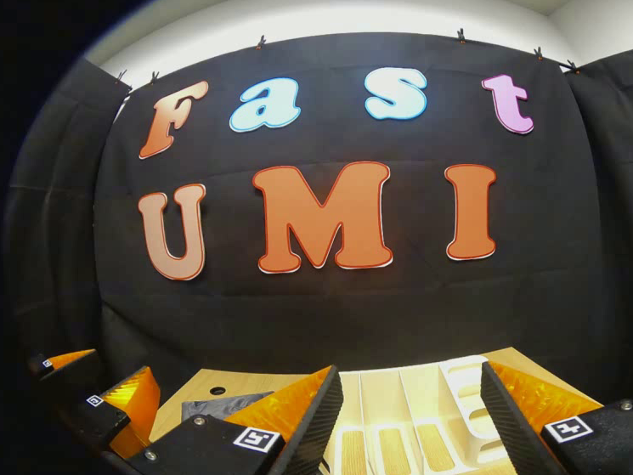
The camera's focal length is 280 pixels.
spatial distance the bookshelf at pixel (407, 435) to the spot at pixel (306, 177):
28.6 inches
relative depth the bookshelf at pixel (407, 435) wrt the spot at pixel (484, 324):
-11.3 inches
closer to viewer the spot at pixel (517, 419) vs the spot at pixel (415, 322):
the spot at pixel (517, 419)
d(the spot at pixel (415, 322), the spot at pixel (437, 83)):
32.5 inches
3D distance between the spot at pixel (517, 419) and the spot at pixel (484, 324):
31.9 inches
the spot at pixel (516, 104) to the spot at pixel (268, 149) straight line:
31.9 inches
